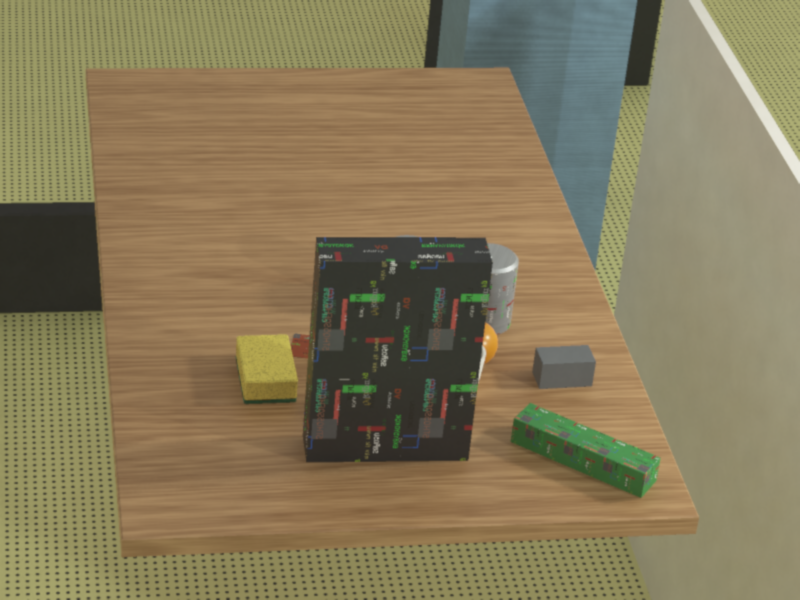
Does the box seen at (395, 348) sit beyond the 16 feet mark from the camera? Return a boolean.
False
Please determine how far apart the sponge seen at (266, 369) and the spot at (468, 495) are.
Approximately 1.1 feet.
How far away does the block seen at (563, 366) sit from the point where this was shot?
Approximately 9.3 feet.
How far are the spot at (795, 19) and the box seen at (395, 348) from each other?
Approximately 11.4 feet.
